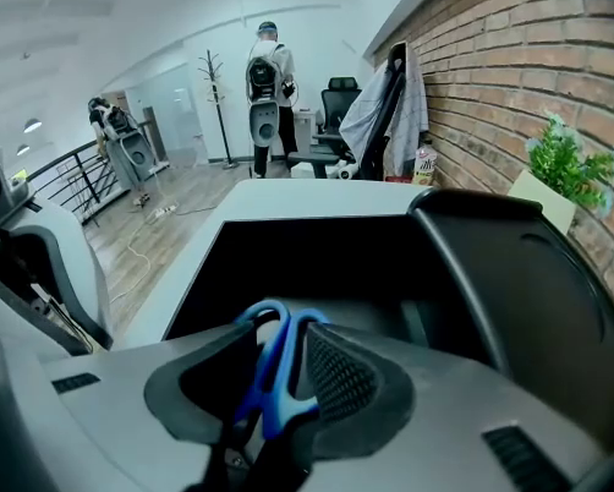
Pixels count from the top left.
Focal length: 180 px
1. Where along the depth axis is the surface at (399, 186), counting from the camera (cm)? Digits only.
30
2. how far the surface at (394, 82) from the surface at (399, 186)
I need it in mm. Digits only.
770
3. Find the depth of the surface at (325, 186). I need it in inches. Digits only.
12
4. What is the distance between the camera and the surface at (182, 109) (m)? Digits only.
2.20
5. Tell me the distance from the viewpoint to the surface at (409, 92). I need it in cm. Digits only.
62
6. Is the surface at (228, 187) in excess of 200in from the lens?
Nope.
